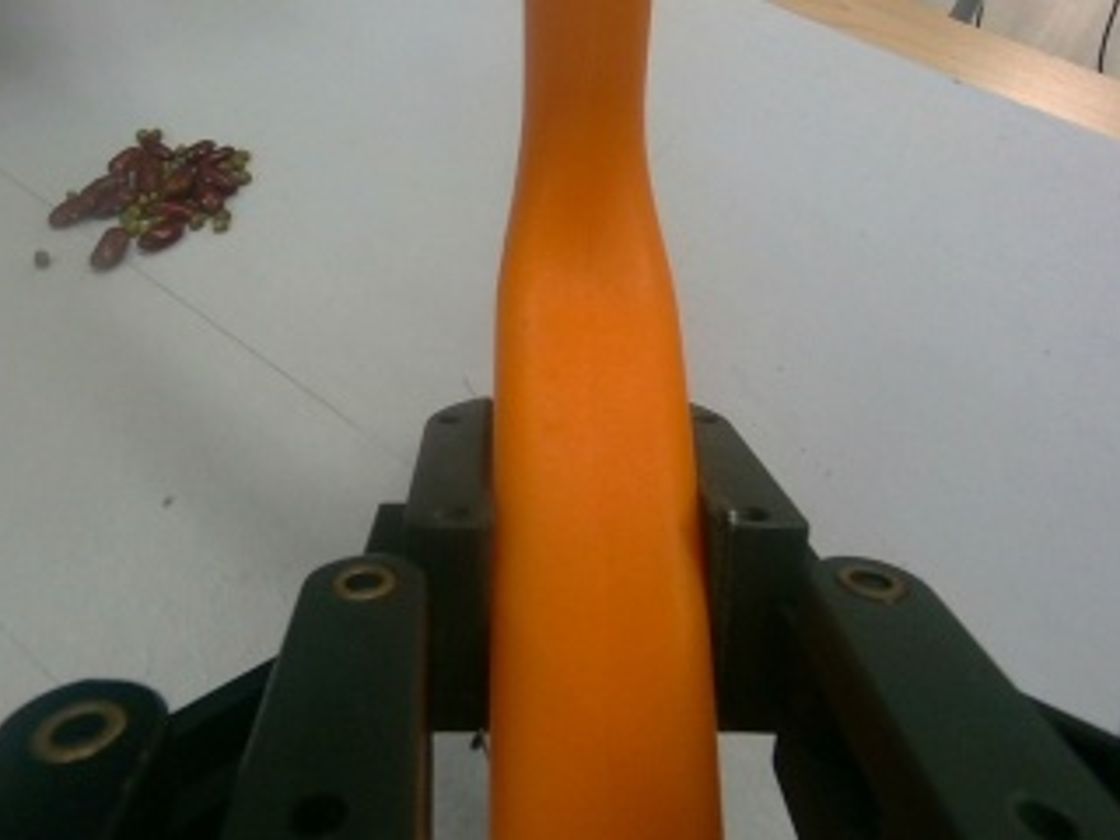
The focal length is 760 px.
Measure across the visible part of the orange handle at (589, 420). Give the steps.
Real size ≈ 2.2 cm
Opposite edges: (498, 420), (687, 420)
Apparent size = 687 − 498 = 189 px
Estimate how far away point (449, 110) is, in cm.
29.5
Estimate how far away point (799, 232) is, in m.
0.27
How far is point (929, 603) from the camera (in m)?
0.07
